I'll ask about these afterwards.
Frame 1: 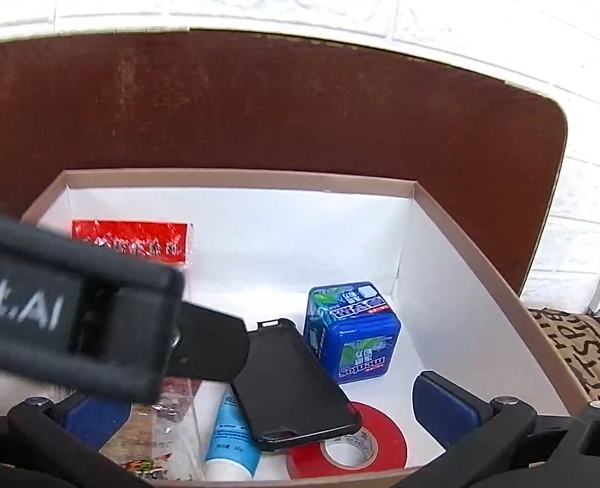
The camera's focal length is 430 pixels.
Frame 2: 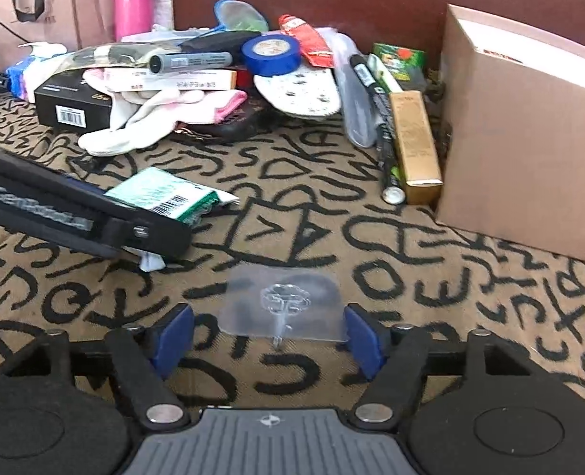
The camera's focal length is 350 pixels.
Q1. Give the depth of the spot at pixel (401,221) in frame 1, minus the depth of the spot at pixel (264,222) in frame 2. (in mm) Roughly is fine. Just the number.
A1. 160

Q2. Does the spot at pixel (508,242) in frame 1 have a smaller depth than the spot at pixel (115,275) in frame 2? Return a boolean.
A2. False

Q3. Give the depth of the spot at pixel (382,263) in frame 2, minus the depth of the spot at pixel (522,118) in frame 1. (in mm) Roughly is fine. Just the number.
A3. -166

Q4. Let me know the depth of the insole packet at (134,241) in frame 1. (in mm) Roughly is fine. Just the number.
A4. 349

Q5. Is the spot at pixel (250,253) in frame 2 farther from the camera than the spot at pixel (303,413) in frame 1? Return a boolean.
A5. False

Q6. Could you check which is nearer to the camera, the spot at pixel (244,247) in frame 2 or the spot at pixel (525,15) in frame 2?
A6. spot at pixel (244,247) in frame 2

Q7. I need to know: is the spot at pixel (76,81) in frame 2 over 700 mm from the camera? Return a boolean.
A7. False

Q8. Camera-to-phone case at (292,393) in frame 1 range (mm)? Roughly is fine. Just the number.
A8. 274

